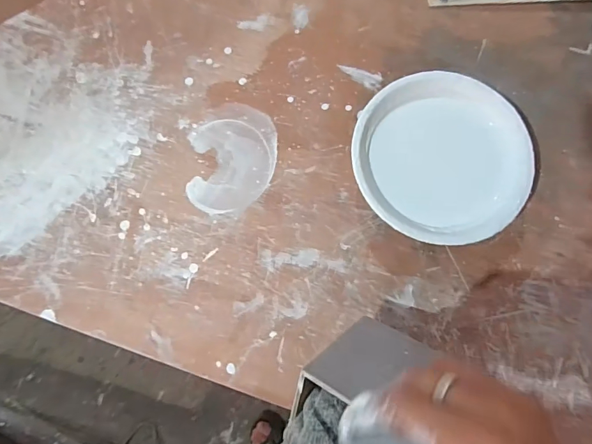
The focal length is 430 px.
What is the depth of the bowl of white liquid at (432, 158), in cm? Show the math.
Edge pixels: (350, 155), (537, 155)
Actual size ≈ 19.4 cm
Size in the image = 537 - 350 = 187 px
Depth = focal length × actual size / size in the image = 430 × 19.4 / 187 = 44.6 cm
